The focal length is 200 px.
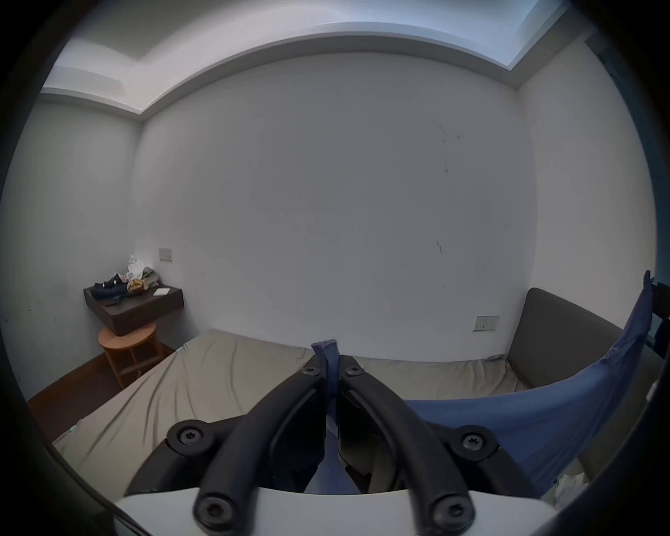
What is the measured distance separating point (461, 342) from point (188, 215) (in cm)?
193.9

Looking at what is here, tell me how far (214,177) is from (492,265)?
1.74m

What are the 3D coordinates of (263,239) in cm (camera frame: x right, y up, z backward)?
(-39.4, 16.2, -104.1)

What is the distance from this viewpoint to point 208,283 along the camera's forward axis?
3.780 ft

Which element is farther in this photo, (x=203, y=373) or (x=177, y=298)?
(x=177, y=298)

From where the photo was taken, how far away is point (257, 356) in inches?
38.55

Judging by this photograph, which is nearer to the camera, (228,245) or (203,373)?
(203,373)

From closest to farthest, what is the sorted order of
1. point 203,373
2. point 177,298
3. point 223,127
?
point 203,373
point 223,127
point 177,298

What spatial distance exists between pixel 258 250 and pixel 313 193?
0.43 meters

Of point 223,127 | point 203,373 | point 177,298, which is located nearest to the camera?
point 203,373

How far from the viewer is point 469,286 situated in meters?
0.92

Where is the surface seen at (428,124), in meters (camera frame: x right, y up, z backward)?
(0.499, 0.775, -0.807)

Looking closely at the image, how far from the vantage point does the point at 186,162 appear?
1.03 meters

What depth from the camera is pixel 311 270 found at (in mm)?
1031

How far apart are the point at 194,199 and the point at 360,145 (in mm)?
1108

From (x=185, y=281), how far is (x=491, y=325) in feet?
6.79

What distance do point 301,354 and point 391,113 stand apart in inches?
56.17

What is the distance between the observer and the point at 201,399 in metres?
0.59

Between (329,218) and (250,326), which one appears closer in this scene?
(329,218)

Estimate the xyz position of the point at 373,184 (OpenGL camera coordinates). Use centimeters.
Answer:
(19.1, 41.9, -91.5)

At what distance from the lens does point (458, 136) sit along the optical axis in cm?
78.9

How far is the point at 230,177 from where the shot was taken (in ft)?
3.31

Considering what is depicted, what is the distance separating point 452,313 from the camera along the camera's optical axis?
95.8 centimetres
